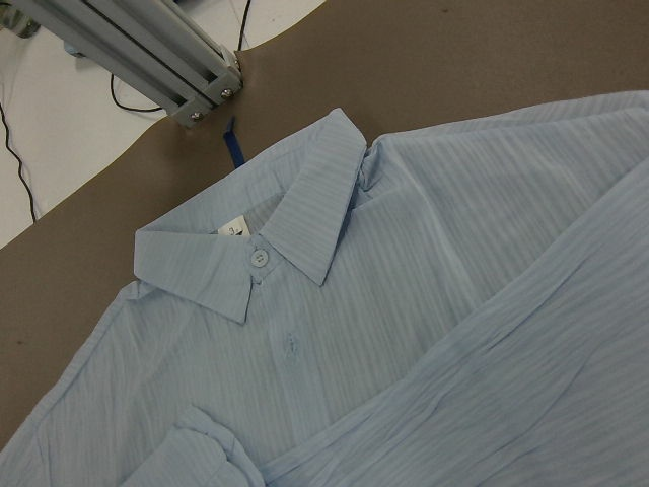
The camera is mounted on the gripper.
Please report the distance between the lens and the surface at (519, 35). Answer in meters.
0.293
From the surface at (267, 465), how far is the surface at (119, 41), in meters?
0.295
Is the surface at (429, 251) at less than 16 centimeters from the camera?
no
